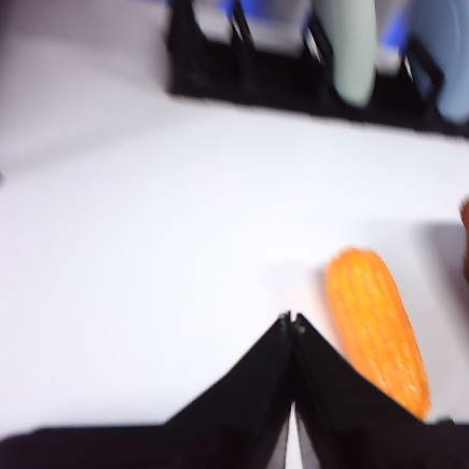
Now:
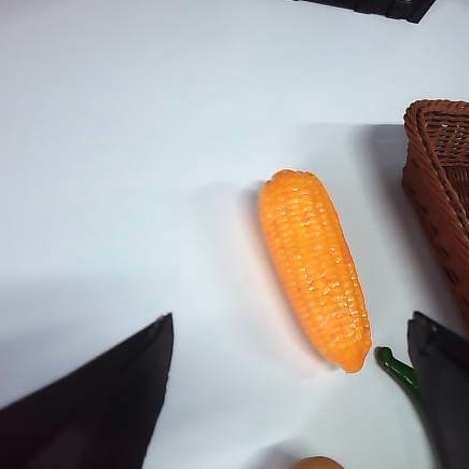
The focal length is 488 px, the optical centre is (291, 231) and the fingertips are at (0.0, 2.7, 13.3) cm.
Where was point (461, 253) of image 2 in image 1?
out of view
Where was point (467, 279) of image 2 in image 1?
out of view
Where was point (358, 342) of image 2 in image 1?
[417, 400]
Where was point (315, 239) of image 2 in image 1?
[375, 305]
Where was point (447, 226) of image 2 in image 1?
out of view
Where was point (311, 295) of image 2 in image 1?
[371, 353]
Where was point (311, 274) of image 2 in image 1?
[372, 334]
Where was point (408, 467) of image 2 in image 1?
out of view
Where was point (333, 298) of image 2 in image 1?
[393, 356]
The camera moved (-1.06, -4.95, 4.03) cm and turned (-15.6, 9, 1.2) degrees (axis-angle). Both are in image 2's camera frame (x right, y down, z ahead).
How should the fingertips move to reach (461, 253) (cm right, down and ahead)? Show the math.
In image 1: out of view, so can't triangulate
Depth by eye ≈ 34.3 cm
Right of the camera = (x − centre x) × depth / focal length = (461 − 291) × 34.3 / 488 = 11.9 cm
Down from the camera = (y − centre y) × depth / focal length = (253 − 231) × 34.3 / 488 = 1.5 cm
From the fingertips = (right, down, depth) − fingertips = (11.9, 1.5, 34.3) − (0.0, 2.7, 13.3) = (11.9, -1.2, 21.0) cm
Would the fingertips close on that exact spot? no
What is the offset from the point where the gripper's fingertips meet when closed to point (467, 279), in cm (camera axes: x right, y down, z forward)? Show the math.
In image 1: out of view, so can't triangulate
Depth by eye ≈ 34.7 cm
Right of the camera = (x − centre x) × depth / focal length = (467 − 291) × 34.7 / 488 = 12.5 cm
Down from the camera = (y − centre y) × depth / focal length = (279 − 231) × 34.7 / 488 = 3.4 cm
From the fingertips = (right, down, depth) − fingertips = (12.5, 3.4, 34.7) − (0.0, 2.7, 13.3) = (12.5, 0.7, 21.4) cm
Would the fingertips close on that exact spot? no
